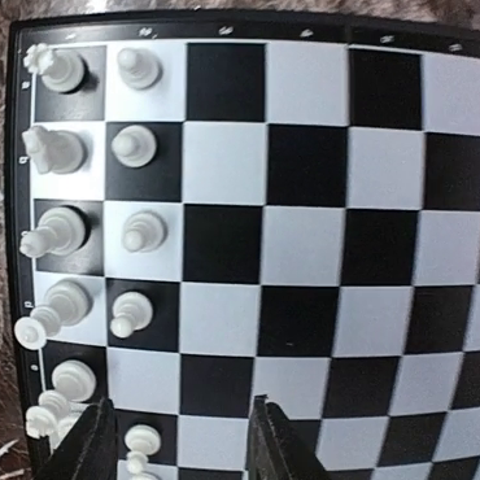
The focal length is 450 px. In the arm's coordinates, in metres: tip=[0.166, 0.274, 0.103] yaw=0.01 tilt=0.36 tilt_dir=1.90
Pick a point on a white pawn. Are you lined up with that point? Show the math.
White pawn: at (131, 308)
Going straight down, the gripper lands at: (207, 306)
Error right in the picture ≈ -0.030 m
Error up in the picture ≈ 0.000 m
Picture right, in the arm's axes = (cos(yaw), sin(yaw)) = (cos(0.01), sin(0.01)) = (1.000, 0.010)
Picture up, in the arm's axes = (-sin(yaw), cos(yaw)) = (-0.010, 1.000)
Move = error right × picture right + error up × picture up = -0.030 × (1.000, 0.010) + 0.000 × (-0.010, 1.000) = (-0.030, 0.000) m
New position = tip + move = (0.166, 0.274) + (-0.030, 0.000) = (0.136, 0.274) m
Distance to move = √((-0.030)² + 0.000²) = 0.030 m
Lined up (within 0.02 m)? 0.030 ≥ 0.02, so no
